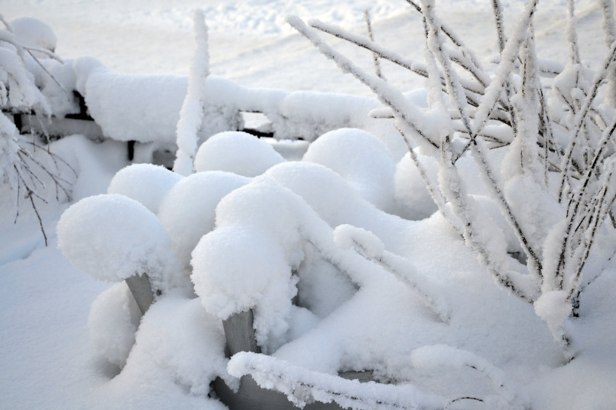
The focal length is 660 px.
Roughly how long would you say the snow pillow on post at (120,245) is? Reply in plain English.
I'd put the snow pillow on post at (120,245) at 0.30 m.
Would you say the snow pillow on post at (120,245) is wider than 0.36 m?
No
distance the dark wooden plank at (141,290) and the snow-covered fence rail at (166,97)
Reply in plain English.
Straight line: 1.28 m.
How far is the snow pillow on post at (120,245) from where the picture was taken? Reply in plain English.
The depth is 1.37 m.
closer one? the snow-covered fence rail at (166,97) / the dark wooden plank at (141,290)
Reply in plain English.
The dark wooden plank is the nearer one.
